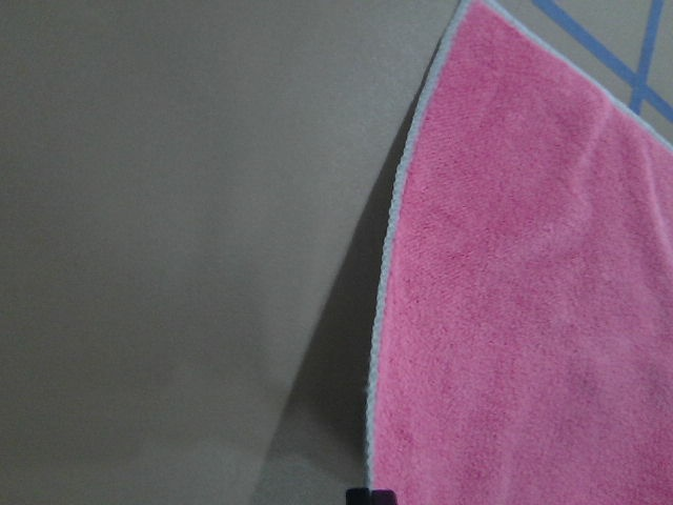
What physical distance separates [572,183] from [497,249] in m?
0.063

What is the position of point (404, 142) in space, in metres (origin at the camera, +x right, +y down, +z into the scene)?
(0.030, -0.050, 0.218)

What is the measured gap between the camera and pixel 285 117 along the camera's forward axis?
0.642 feet

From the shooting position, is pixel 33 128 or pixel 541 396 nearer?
pixel 33 128

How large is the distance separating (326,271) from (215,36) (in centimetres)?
10.1

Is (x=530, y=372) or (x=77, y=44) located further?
(x=530, y=372)

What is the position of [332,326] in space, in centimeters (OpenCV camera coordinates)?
(-0.1, 2.9, 19.7)

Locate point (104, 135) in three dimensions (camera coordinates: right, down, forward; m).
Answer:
(-0.080, -0.041, 0.168)

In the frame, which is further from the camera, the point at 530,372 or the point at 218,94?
the point at 530,372

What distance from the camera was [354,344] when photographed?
200 millimetres

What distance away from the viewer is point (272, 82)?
0.195m

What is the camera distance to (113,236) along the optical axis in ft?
0.546

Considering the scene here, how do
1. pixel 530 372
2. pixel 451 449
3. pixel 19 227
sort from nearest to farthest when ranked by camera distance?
pixel 19 227, pixel 451 449, pixel 530 372

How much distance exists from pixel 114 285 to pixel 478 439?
0.524 ft

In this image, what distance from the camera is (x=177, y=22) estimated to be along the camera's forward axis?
18.1 cm

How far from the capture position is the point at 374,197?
0.688 ft

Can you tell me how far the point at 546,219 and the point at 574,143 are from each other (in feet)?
0.155

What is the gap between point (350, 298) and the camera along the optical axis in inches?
7.90

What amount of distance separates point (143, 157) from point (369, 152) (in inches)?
3.60

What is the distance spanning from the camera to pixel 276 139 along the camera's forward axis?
0.635ft

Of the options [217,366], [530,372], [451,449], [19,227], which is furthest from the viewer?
[530,372]

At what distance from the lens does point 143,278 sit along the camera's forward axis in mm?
169

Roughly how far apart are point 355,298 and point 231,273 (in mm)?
52
